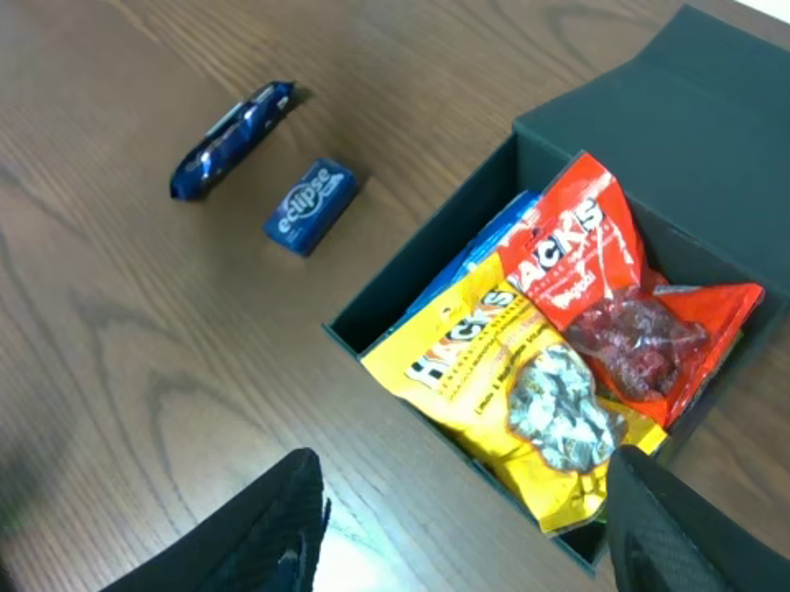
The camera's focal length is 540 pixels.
| the lid distance along gripper axis | 0.359 m |
| the lid in-plane fingertip correction | 0.218 m right, 0.010 m up |
| forward reach from fingertips to the red snack packet at (654, 331) | 0.202 m |
| fingertip plane to the yellow snack packet at (479, 362) | 0.184 m |
